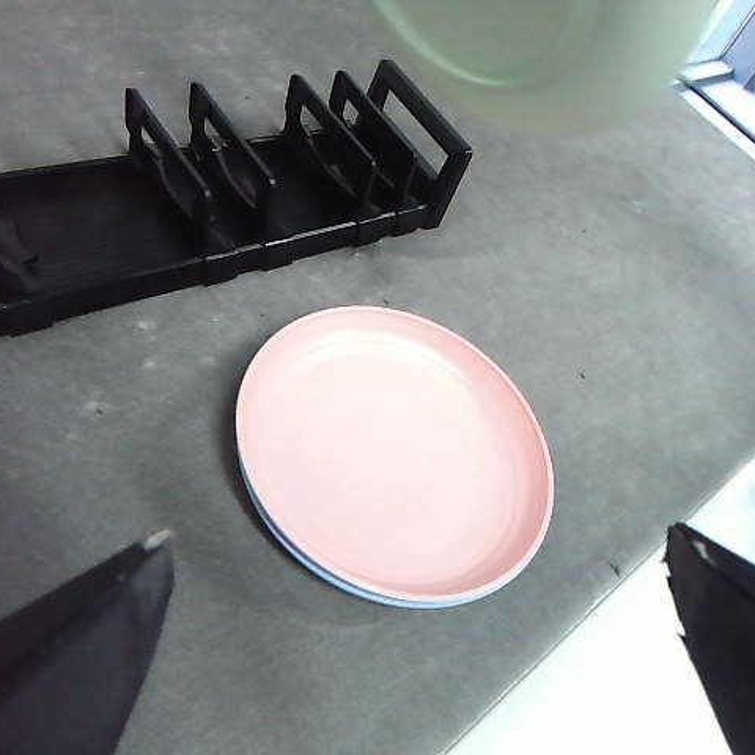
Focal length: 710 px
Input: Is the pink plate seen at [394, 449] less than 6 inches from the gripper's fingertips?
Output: nope
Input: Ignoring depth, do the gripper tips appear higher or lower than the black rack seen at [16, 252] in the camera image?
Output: In the camera image, the gripper tips appear lower than the black rack seen at [16, 252].
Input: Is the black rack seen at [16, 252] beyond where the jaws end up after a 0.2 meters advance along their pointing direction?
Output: yep
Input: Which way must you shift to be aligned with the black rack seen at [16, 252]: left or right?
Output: Left, judging by the image.
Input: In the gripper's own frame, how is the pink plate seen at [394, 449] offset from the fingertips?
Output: It's 0.7 inches to the left, 5.2 inches down and 12.1 inches forward.
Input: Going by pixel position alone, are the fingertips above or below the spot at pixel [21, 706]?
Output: The fingertips appear above the spot at pixel [21, 706] in the picture.
